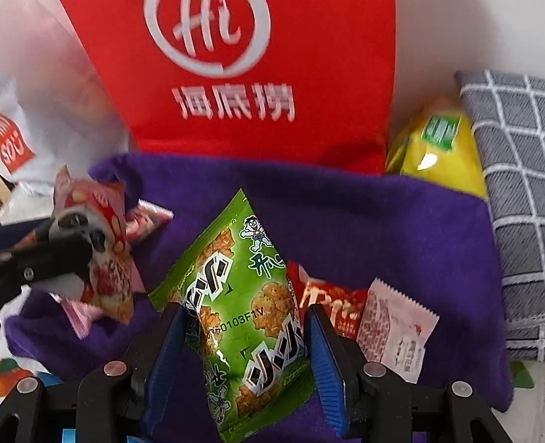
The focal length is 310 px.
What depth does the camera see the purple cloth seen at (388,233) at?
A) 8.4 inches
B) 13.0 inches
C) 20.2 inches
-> A
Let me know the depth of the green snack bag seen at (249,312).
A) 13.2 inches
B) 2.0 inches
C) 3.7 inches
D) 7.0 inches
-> C
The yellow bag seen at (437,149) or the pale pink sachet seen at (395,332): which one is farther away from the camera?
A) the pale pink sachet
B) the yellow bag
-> B
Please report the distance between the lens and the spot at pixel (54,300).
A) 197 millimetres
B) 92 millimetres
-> A
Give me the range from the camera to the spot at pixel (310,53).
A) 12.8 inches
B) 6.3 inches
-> B
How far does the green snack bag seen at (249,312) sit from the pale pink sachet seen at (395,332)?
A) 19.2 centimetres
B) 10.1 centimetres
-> B
